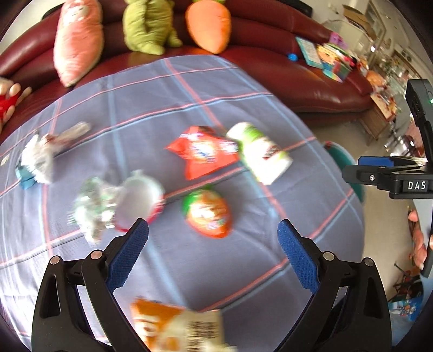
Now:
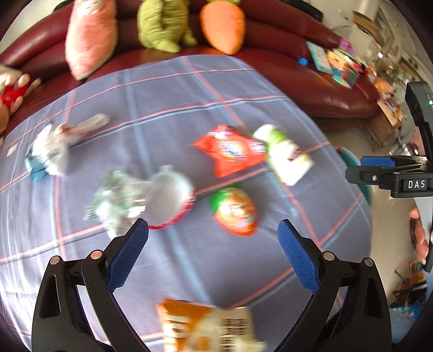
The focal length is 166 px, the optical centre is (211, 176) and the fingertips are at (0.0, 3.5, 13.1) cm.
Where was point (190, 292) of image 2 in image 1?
[163, 294]
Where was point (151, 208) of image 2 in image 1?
[123, 212]
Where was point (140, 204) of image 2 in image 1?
[111, 208]
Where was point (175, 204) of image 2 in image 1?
[146, 207]
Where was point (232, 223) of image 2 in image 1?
[203, 225]
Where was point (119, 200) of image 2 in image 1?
[95, 205]
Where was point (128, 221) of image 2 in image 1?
[102, 224]
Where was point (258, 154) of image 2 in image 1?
[230, 154]
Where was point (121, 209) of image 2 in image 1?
[95, 213]
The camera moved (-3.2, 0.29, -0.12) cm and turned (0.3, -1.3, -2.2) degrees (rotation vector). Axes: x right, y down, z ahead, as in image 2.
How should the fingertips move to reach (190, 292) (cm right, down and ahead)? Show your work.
Same point in image 1: (163, 294)
Lens distortion: too large to triangulate
Depth ≈ 15.2 cm
Right of the camera ≈ -2.4 cm
Down from the camera ≈ 13.1 cm
Offset = (right, down, depth) − fingertips = (-2.4, 13.1, 15.2) − (0.0, 3.5, 13.1) = (-2.4, 9.6, 2.1) cm
Between the fingers? no
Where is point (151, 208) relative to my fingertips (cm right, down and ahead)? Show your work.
Same point in image 1: (123, 212)
Lens distortion: too large to triangulate
Depth ≈ 18.0 cm
Right of the camera ≈ -6.9 cm
Down from the camera ≈ 3.8 cm
Offset = (right, down, depth) − fingertips = (-6.9, 3.8, 18.0) − (0.0, 3.5, 13.1) = (-6.9, 0.3, 4.9) cm
Between the fingers? no
